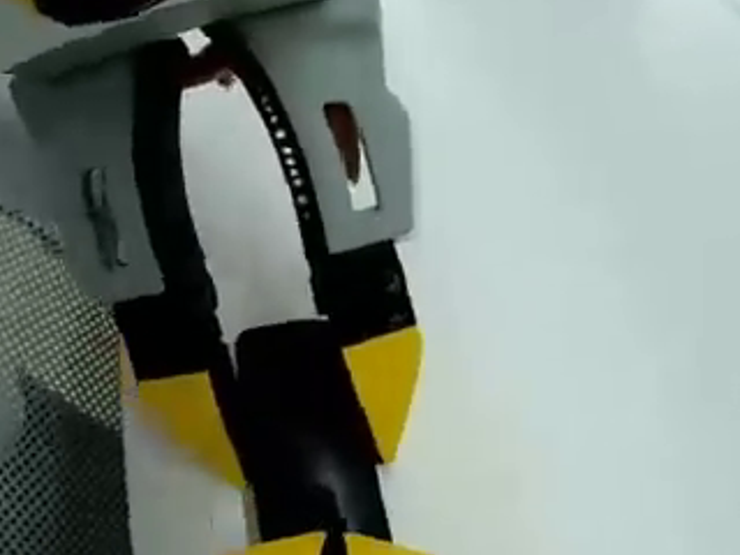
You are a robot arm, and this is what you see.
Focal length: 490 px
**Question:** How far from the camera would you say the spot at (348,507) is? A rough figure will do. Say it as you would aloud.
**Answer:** one hundred twenty-six millimetres

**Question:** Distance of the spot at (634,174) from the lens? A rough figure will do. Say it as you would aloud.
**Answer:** two hundred thirteen millimetres

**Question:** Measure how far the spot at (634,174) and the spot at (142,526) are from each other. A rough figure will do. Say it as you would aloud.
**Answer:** two hundred sixty-one millimetres

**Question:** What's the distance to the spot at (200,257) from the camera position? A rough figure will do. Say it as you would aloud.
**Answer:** one hundred twenty-seven millimetres

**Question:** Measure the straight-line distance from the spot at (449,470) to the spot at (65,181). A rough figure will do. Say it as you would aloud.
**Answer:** one hundred thirty-nine millimetres

